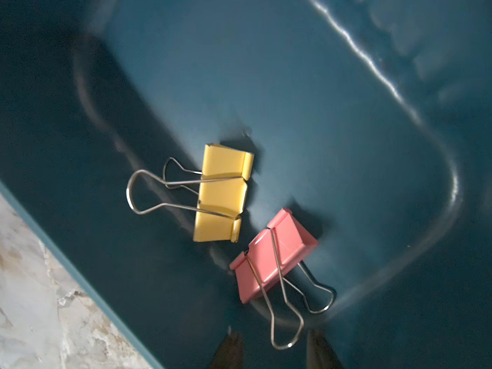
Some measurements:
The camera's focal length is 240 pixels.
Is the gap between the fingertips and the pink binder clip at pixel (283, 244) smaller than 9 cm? Yes
